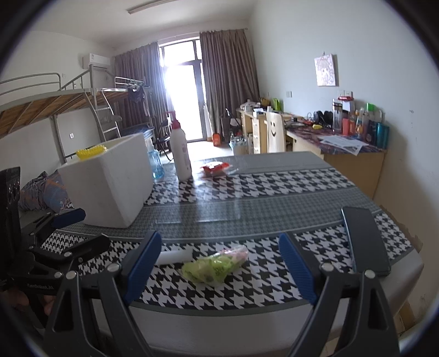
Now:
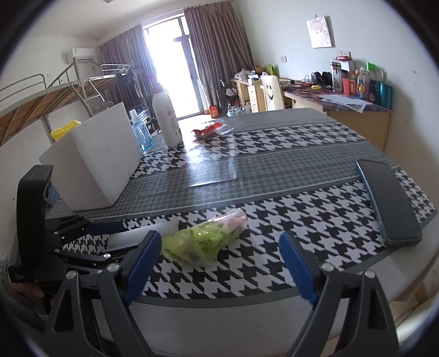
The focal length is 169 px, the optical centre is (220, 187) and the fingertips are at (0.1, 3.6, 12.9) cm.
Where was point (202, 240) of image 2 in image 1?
[217, 267]
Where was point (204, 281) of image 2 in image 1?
[213, 297]
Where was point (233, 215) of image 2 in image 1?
[239, 250]
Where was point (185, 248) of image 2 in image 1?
[203, 271]
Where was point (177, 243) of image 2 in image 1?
[196, 268]
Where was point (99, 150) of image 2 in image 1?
[121, 176]
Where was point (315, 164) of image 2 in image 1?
[306, 210]
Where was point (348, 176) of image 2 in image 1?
[332, 221]
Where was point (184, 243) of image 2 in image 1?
[202, 268]
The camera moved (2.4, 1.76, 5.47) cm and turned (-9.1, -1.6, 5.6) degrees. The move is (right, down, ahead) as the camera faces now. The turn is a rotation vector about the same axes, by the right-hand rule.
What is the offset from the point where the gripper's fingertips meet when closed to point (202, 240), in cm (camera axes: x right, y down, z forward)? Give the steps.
In image 1: (217, 267)
Lens distortion: small
With the camera's turn undone = (217, 267) rotated by (9.1, 1.6, -5.6) degrees = (228, 236)
Shift in x = 228 - 202 = 26 px
Pixels from centre = 228 - 220 = 8 px
Depth = (focal length * move right - pixels from centre * move ahead) / shift = (169 * 2.4 - 8 * 5.47) / 26 = (405.6 - 43.76) / 26 = 361.84 / 26 = 13.9 cm
Right of the camera ~ -1.5 cm
Down from the camera ~ 4.6 cm
Offset = (right, down, depth) - fingertips = (-1.5, 4.6, 13.9) - (0.1, 3.6, 12.9) = (-1.6, 1.0, 1.0) cm
Between the fingers? maybe
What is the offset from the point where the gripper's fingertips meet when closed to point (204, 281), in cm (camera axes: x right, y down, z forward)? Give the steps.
In image 1: (213, 297)
Lens distortion: too large to triangulate
Depth ~ 13.9 cm
Right of the camera ~ -1.5 cm
Down from the camera ~ 8.8 cm
Offset = (right, down, depth) - fingertips = (-1.5, 8.8, 13.9) - (0.1, 3.6, 12.9) = (-1.6, 5.2, 1.0) cm
Between the fingers? no
